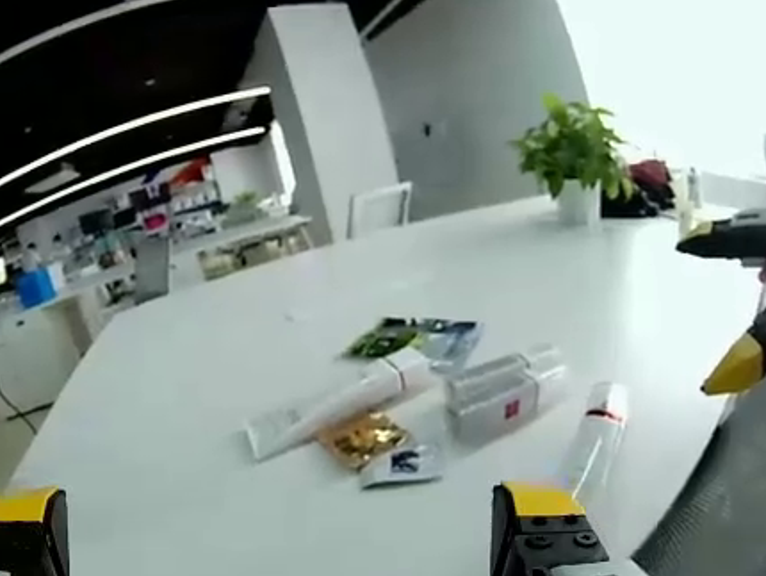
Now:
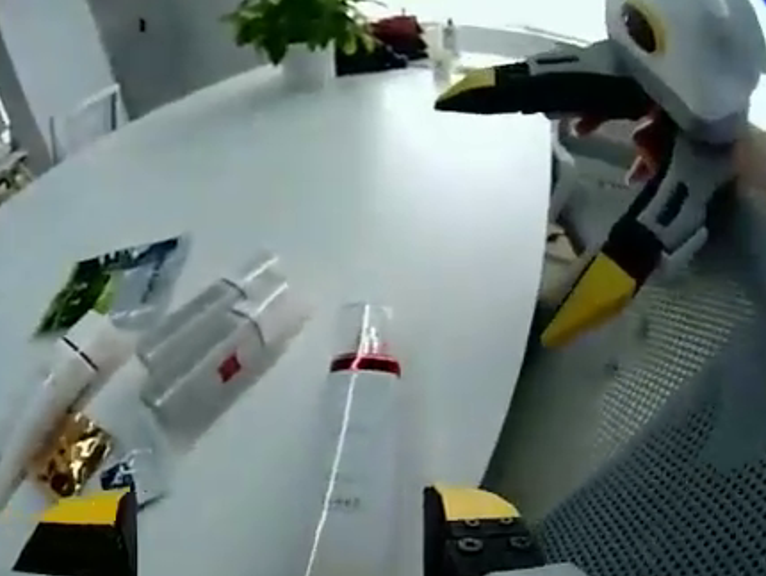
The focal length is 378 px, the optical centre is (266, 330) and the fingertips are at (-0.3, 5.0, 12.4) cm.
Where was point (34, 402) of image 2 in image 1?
[349, 390]
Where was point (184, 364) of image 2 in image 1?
[484, 395]
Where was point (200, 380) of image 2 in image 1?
[493, 409]
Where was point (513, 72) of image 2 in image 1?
[721, 224]
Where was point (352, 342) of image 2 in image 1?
[600, 404]
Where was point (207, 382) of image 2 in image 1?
[496, 412]
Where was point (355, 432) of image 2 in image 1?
[599, 459]
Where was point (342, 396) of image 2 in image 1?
[593, 438]
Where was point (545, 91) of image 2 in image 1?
[742, 242]
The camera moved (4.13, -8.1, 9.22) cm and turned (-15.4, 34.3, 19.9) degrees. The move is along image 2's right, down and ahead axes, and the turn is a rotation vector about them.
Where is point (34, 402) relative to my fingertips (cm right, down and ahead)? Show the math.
In image 1: (349, 390)
Lens distortion: too large to triangulate
Depth by eye ≈ 23.8 cm
Right of the camera ≈ -17.2 cm
Down from the camera ≈ 5.3 cm
Offset = (right, down, depth) − fingertips = (-17.2, 5.3, 23.8) − (-0.3, 5.0, 12.4) = (-16.9, 0.3, 11.4) cm
Would the fingertips close on that exact spot? no
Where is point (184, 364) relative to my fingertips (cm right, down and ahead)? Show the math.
In image 1: (484, 395)
Lens distortion: large, but it mostly cancels out here
With the camera's turn undone = (484, 395) rotated by (15.4, -34.3, -19.9) degrees = (232, 258)
Disparity in y = 258 − 364 = -106 px
Pixels from centre = 258 − 330 = -72 px
Depth = (focal length × move down − pixels from centre × move ahead) ÷ disparity = (378 × (-8.1) − (-72) × 9.22) ÷ (-106) = (-3061.8 − (-663.84)) ÷ (-106) = -2397.96 ÷ (-106) = 22.6 cm
Right of the camera = (x − centre x) × depth ÷ focal length = (184 − 266) × 22.6 ÷ 378 = -4.9 cm
Down from the camera = (y − centre y) × depth ÷ focal length = (364 − 330) × 22.6 ÷ 378 = 2.0 cm
Offset = (right, down, depth) − fingertips = (-4.9, 2.0, 22.6) − (-0.3, 5.0, 12.4) = (-4.6, -3.0, 10.2) cm
Would the fingertips close on that exact spot? no
